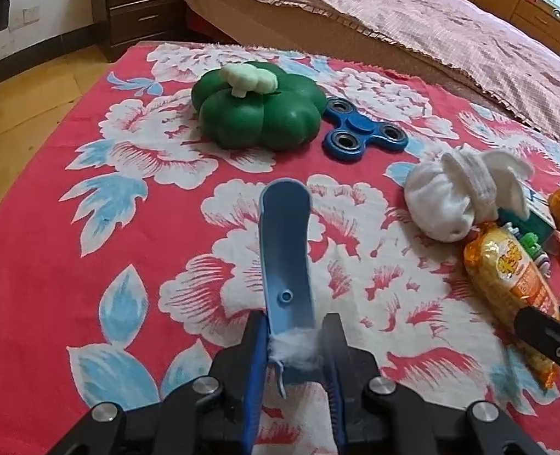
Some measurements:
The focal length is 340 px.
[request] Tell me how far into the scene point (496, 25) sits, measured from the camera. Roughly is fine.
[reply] 49 inches
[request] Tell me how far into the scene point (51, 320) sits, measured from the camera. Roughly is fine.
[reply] 5 inches
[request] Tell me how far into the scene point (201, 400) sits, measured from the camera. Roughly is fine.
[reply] 3 inches
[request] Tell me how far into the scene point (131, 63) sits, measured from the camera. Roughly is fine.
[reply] 11 inches
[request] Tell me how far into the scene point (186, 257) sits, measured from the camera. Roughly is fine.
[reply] 6 inches
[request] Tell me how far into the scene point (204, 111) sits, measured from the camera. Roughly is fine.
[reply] 8 inches
